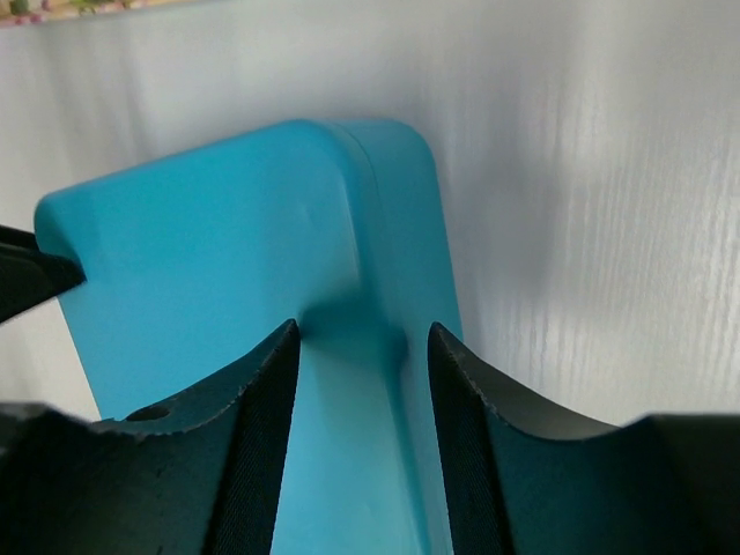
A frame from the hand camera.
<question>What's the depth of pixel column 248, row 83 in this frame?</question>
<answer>20.9 centimeters.</answer>
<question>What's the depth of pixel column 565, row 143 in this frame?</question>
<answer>15.5 centimeters.</answer>
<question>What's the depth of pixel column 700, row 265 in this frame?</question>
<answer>14.6 centimeters.</answer>
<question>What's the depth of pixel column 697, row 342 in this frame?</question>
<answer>15.3 centimeters.</answer>
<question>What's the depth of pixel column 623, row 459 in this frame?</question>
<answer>4.1 centimeters.</answer>
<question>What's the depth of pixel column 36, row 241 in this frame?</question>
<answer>21.2 centimeters.</answer>
